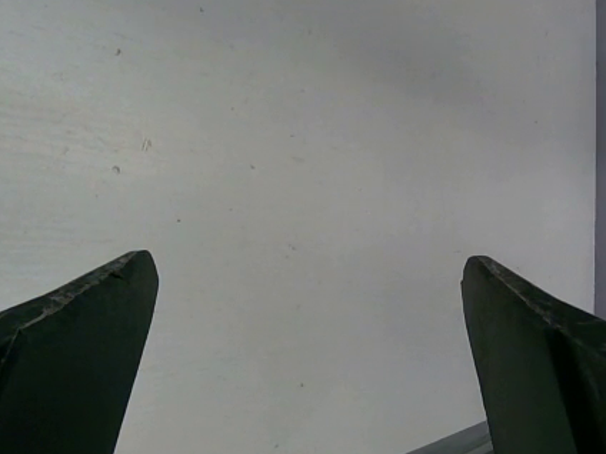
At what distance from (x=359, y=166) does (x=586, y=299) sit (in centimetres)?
49.5

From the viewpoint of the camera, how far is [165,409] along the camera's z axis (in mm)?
286

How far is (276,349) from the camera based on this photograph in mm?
337

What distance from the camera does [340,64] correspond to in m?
0.372

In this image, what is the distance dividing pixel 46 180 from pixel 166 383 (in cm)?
11.5

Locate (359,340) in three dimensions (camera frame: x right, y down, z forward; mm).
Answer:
(39, 78, 389)

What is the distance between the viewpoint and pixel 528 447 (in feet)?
0.330

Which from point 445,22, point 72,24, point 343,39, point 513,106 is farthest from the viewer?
point 513,106

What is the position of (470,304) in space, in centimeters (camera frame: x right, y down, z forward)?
(4.2, 2.0, 14.0)

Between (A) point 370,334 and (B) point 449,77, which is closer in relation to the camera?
(A) point 370,334

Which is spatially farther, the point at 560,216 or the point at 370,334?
the point at 560,216

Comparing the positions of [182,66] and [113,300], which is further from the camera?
[182,66]

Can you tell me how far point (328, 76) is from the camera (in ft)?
1.192

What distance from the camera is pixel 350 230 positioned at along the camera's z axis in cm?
38.2

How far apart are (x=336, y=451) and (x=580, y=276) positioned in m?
0.462

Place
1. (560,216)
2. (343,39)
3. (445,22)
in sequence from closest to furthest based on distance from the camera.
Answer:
(343,39) → (445,22) → (560,216)

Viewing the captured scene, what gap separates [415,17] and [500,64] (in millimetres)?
146

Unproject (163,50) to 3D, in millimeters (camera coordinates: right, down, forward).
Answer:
(-70, -89, 281)

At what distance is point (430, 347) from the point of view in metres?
0.451

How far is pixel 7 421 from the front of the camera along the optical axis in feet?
0.284

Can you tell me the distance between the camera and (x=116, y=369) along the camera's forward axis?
0.422 ft

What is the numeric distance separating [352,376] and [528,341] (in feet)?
0.972

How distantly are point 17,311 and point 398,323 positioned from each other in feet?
1.130
